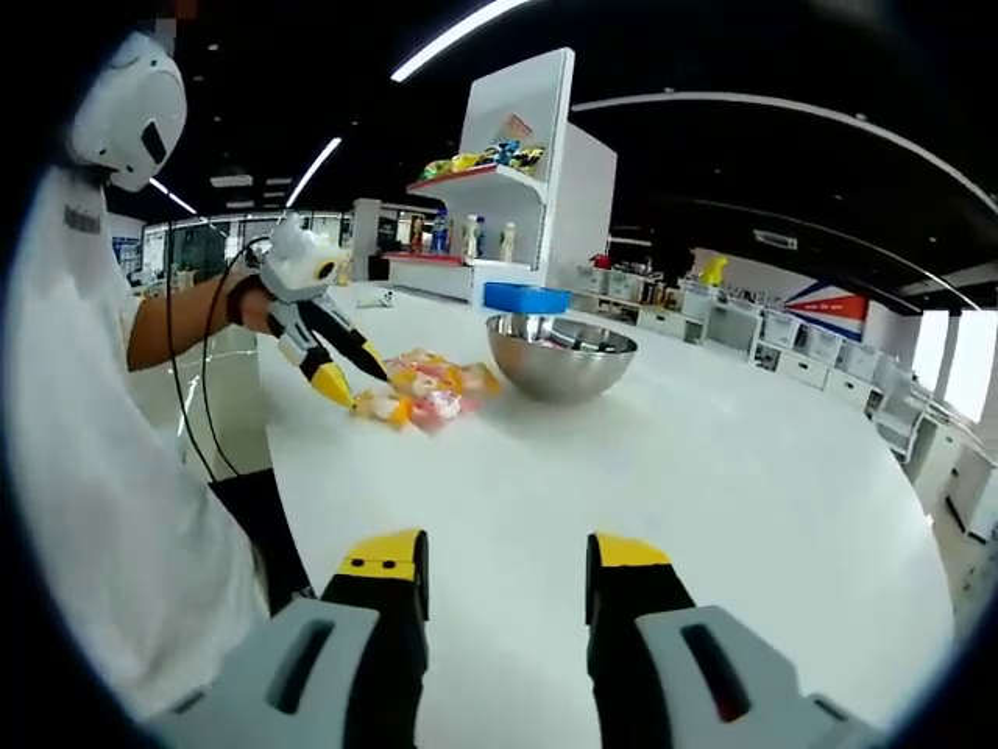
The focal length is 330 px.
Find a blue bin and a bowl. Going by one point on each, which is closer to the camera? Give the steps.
Blue bin: at (507, 297), depth ≈ 109.8 cm
Bowl: at (559, 359), depth ≈ 34.0 cm
Comparison: 34.0 < 109.8
Closer to the camera: bowl
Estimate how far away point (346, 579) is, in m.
0.06
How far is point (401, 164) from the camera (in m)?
4.34
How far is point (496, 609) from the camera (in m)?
0.15
